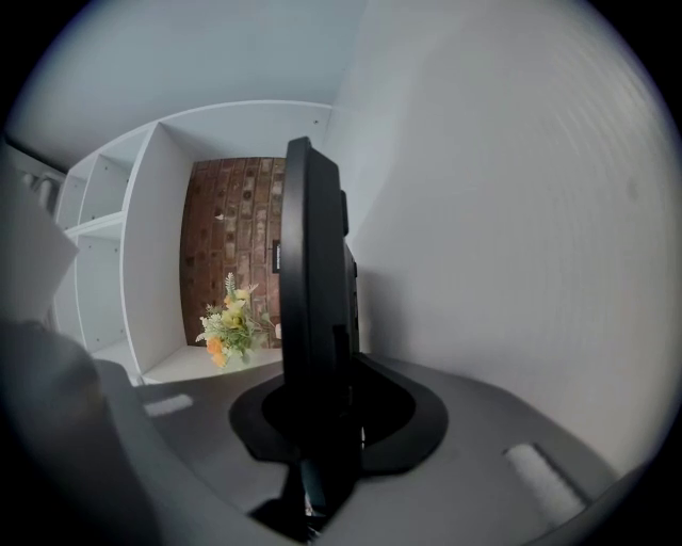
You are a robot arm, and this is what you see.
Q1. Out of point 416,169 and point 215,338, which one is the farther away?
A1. point 215,338

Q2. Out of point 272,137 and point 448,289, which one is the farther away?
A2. point 272,137

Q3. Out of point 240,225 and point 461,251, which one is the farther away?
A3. point 240,225

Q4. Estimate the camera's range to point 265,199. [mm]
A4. 555 millimeters

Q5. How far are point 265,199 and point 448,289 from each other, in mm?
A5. 662 millimeters

